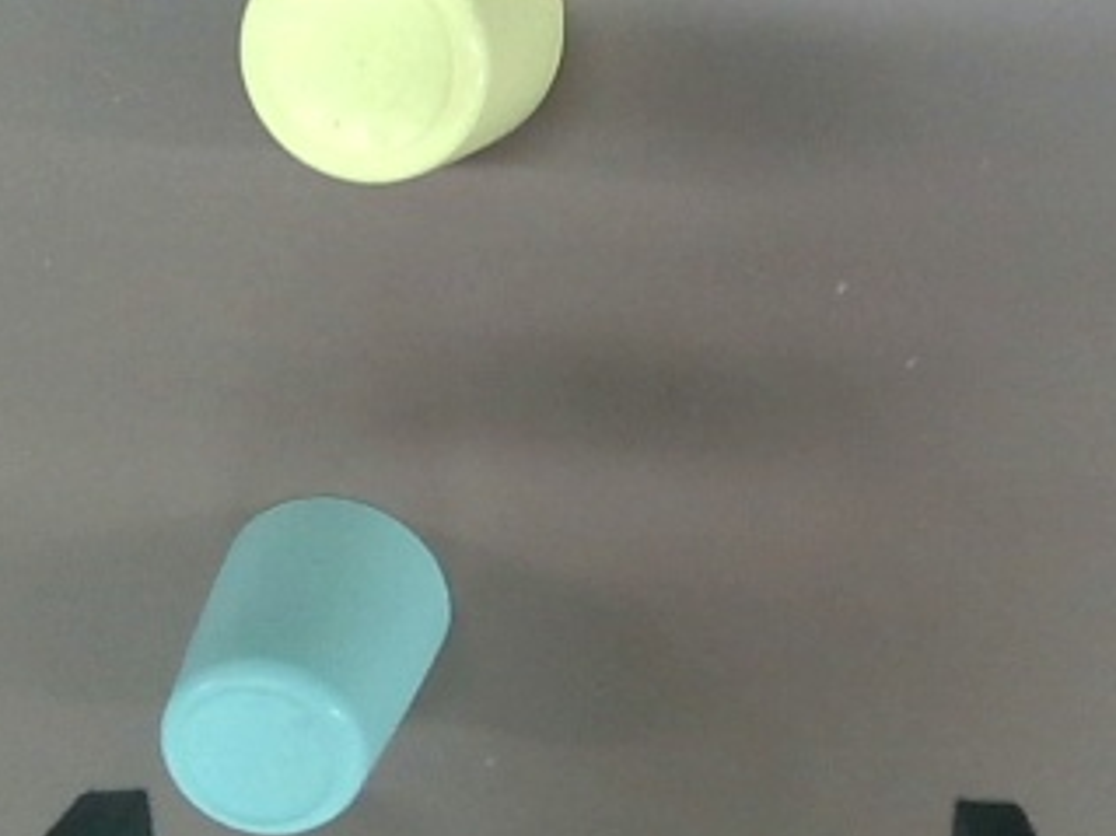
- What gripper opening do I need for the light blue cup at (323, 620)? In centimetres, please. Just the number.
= 6.5
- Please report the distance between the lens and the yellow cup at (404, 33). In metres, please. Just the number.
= 0.298
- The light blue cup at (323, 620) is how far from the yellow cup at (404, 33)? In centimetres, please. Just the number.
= 17.5
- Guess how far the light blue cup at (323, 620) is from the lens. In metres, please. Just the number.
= 0.383
